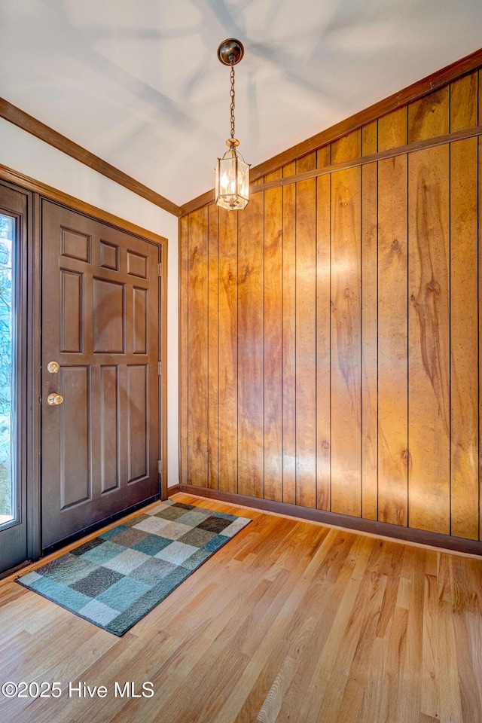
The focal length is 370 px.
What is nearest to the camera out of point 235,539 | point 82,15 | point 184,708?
point 184,708

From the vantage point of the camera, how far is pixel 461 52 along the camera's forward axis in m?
2.13

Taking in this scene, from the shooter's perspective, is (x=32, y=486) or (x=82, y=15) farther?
(x=32, y=486)

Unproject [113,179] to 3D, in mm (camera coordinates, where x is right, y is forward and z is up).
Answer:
(-917, 2650, 1306)

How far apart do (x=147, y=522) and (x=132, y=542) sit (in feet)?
1.01

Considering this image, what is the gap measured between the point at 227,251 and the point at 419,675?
2.80m

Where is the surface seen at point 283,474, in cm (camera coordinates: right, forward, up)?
(33, 285, -87)

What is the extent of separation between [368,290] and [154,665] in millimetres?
2340

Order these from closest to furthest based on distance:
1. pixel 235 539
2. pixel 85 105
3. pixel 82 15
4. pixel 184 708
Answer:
pixel 184 708, pixel 82 15, pixel 85 105, pixel 235 539

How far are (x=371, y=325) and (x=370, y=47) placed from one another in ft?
5.17

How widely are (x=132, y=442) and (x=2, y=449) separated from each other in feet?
3.12

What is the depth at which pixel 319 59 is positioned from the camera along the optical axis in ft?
6.84

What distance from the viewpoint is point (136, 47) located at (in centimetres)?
185

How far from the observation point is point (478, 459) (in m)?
2.24

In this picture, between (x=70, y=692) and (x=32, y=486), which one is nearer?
(x=70, y=692)

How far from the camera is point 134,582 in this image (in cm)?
196

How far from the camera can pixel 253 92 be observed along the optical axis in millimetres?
2248

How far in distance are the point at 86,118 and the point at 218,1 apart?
0.98 metres

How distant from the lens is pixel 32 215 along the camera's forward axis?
7.01 ft

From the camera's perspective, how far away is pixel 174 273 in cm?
326

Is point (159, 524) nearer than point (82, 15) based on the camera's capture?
No

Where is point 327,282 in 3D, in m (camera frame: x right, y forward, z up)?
(0.62, 2.67, 0.57)

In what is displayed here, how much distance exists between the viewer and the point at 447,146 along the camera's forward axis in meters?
2.30
